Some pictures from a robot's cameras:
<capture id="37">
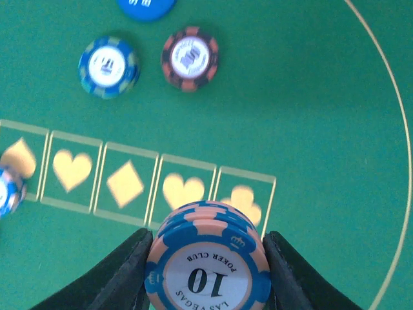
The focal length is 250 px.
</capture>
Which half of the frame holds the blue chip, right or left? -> left
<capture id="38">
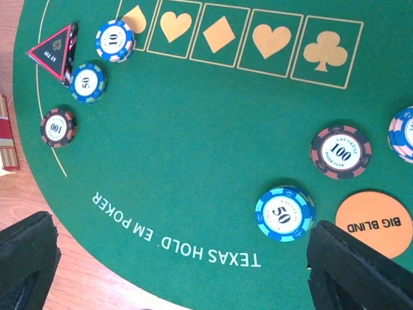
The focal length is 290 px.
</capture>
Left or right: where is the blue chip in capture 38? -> right
